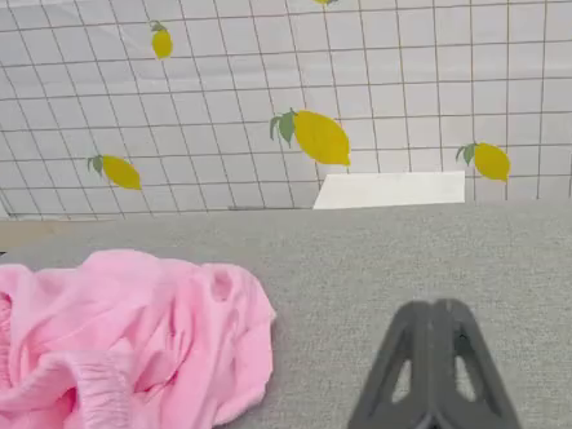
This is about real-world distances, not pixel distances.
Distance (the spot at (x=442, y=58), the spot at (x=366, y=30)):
11.0 cm
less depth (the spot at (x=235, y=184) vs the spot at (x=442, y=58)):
the spot at (x=442, y=58)
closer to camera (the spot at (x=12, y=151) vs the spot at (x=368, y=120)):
the spot at (x=368, y=120)
